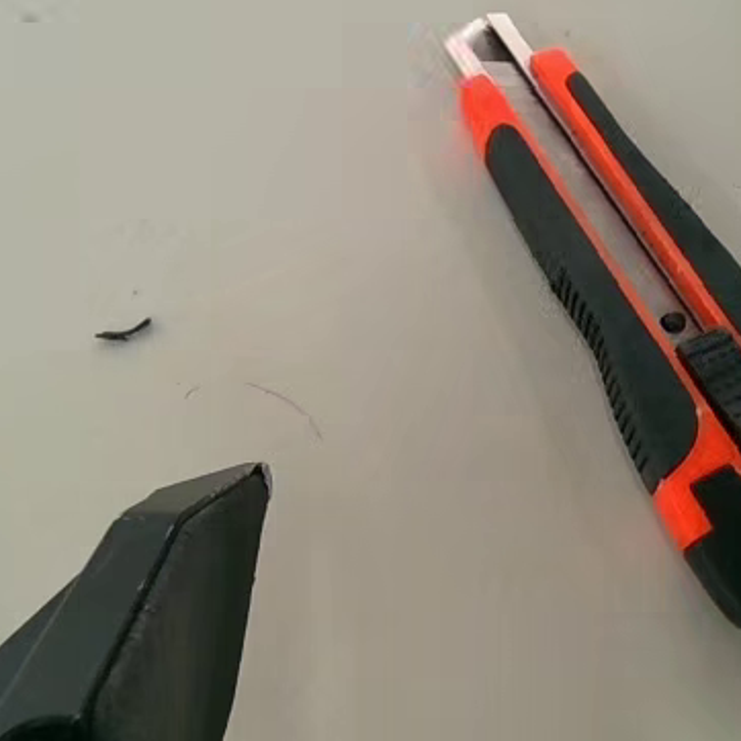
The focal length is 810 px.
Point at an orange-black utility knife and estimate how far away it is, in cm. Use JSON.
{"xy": [721, 412], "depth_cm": 15.0}
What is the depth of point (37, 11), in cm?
21.4
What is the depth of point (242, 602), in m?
0.093
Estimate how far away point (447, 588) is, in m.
0.151
